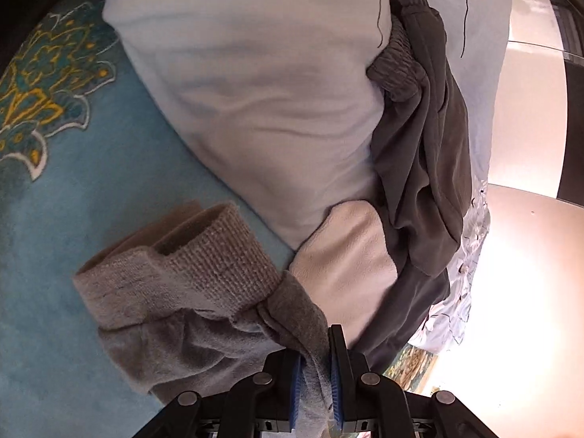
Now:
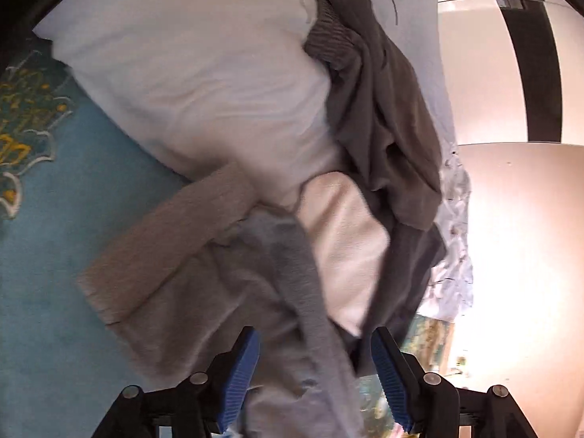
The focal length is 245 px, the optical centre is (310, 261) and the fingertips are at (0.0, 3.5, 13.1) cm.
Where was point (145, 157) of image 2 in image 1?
[180, 147]
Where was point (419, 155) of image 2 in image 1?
[448, 202]
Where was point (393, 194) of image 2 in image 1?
[413, 236]
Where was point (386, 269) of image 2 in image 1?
[388, 301]
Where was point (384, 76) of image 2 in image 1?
[438, 118]
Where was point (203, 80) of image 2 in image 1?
[257, 88]
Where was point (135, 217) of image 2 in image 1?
[161, 206]
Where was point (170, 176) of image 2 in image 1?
[203, 171]
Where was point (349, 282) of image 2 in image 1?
[351, 305]
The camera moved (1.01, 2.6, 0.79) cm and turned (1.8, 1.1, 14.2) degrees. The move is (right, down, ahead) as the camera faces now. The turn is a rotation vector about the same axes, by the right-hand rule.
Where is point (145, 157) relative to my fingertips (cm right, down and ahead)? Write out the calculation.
Match in image 1: (180, 147)
Lens distortion: too large to triangulate
Depth ~ 14.2 cm
Right of the camera ~ -12.5 cm
Down from the camera ~ -7.9 cm
From the fingertips = (right, down, depth) - fingertips = (-12.5, -7.9, 14.2) - (0.0, 3.5, 13.1) = (-12.5, -11.4, 1.1) cm
If I closed now, would that point be between the fingertips? no
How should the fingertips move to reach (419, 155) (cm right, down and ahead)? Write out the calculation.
Match in image 1: (448, 202)
Lens distortion: too large to triangulate
Depth ~ 23.2 cm
Right of the camera ~ 12.0 cm
Down from the camera ~ -11.7 cm
From the fingertips = (right, down, depth) - fingertips = (12.0, -11.7, 23.2) - (0.0, 3.5, 13.1) = (12.0, -15.2, 10.1) cm
If I closed now, would that point be between the fingertips? no
